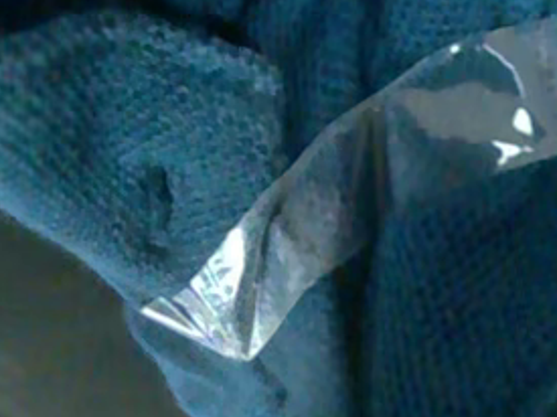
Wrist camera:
Q: Estimate how far from the lens the spot at pixel x=15, y=324 is. Measure in cm. Reply in plain English.
A: The camera sees the spot at pixel x=15, y=324 at a depth of 18.5cm.
Q: Okay, the spot at pixel x=132, y=367 versus the spot at pixel x=290, y=169: which one's closer to the camera? Reply in plain English.
A: Measured from the camera, the closer of the spot at pixel x=132, y=367 and the spot at pixel x=290, y=169 is the spot at pixel x=290, y=169.
Q: Estimate how far from the lens the spot at pixel x=503, y=59 is. Measure in cm. Reply in plain English.
A: The camera sees the spot at pixel x=503, y=59 at a depth of 7.2cm.
Q: From where this photo was taken, how far away is the spot at pixel x=513, y=241? Measure in cm. Reply in plain English.
A: Along the camera's viewing axis, the spot at pixel x=513, y=241 is 7.1cm out.
Q: Camera-to-spot at pixel x=426, y=314 range? Measure in cm. Reply in plain English.
A: The camera is separated from the spot at pixel x=426, y=314 by 6.9cm.
